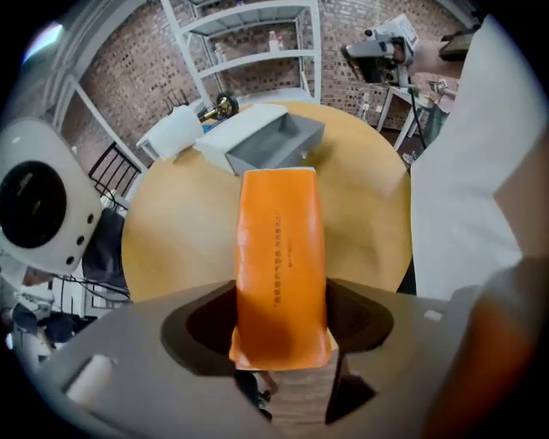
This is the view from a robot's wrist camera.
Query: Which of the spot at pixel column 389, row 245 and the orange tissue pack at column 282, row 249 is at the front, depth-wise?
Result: The orange tissue pack at column 282, row 249.
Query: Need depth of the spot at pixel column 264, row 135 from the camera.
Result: 33.6 cm.
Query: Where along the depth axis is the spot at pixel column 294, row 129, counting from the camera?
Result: 35.5 cm.
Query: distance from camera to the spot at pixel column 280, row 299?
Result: 9.0 cm.
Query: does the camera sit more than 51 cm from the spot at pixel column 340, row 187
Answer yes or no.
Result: No.
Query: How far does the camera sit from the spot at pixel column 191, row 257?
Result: 23.9 cm.
